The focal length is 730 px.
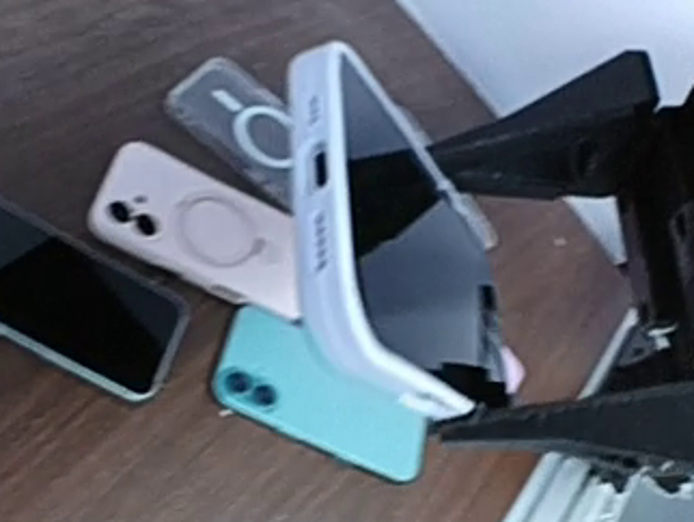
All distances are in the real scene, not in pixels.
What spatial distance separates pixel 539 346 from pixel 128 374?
358 mm

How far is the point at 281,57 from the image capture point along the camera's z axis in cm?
60.0

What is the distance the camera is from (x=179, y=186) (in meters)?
0.46

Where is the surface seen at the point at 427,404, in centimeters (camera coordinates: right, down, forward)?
(2.0, 3.5, 17.5)

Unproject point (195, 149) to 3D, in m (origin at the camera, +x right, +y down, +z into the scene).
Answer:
(-0.106, -0.078, 0.497)

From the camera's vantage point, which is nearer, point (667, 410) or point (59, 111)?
point (667, 410)

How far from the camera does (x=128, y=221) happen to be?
16.82 inches

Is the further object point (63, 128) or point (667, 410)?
point (63, 128)

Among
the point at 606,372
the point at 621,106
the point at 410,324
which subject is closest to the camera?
the point at 410,324

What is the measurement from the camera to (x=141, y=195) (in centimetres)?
44.0

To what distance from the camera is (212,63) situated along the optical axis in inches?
21.28

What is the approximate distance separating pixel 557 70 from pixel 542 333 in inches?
12.16

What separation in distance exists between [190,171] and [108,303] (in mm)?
116

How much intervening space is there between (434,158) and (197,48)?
39.6cm

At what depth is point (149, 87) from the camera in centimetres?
50.4

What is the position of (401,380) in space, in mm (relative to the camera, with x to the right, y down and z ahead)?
(11, 25, 149)

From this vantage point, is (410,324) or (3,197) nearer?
(410,324)

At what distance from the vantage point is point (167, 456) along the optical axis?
1.240 ft

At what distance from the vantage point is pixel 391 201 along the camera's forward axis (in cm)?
16.9

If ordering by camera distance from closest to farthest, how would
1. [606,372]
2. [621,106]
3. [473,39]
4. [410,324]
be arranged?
[410,324] < [621,106] < [606,372] < [473,39]

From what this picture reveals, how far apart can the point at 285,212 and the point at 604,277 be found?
366mm

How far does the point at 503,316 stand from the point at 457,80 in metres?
0.27

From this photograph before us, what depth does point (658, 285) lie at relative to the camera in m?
0.22
